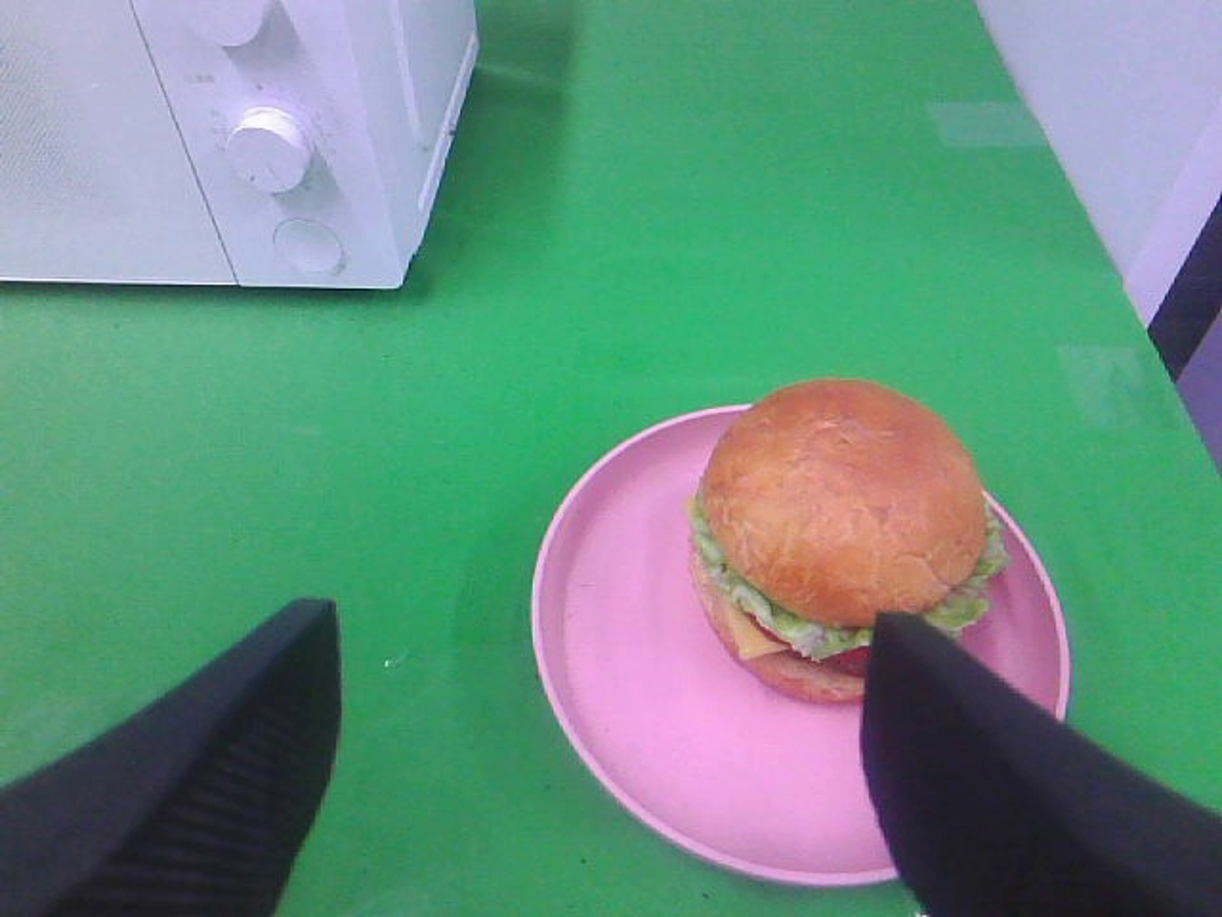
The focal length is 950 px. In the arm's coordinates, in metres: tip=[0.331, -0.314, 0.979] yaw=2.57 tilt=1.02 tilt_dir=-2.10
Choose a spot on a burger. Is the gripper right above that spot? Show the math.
Burger: pixel (841, 535)
Spot straight below the gripper: below the picture
Offset right in the picture ≈ 0.066 m
Offset up in the picture ≈ 0.107 m
Picture right, in the arm's axes = (cos(yaw), sin(yaw)) = (cos(2.57), sin(2.57)) = (-0.841, 0.541)
Picture up, in the arm's axes = (-sin(yaw), cos(yaw)) = (-0.541, -0.841)
Move = offset right * picture right + offset up * picture up = 0.066 * (-0.841, 0.541) + 0.107 * (-0.541, -0.841) = (-0.113, -0.054) m
Target = tip + move = (0.331, -0.314) + (-0.113, -0.054) = (0.218, -0.368) m
Distance to move = sqrt((-0.113)^2 + (-0.054)^2) = 0.125 m
Lined up (within 0.02 m)? 0.125 >= 0.02, so no
